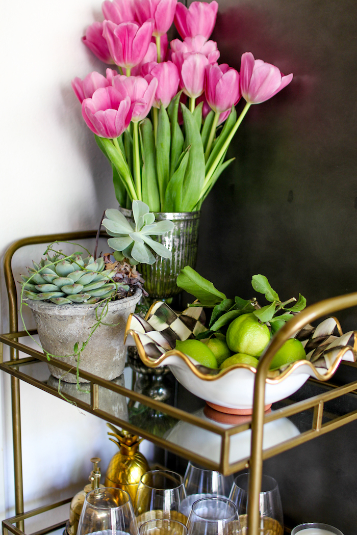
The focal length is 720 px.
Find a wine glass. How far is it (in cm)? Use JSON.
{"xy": [159, 496], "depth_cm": 104.6}
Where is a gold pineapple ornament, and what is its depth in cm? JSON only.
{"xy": [126, 462], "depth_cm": 122.2}
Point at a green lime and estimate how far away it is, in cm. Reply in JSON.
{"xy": [248, 335], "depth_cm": 94.4}
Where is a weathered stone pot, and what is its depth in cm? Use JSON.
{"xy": [78, 330], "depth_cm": 102.1}
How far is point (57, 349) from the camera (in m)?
1.037
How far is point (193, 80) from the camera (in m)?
1.094
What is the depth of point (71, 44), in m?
1.185
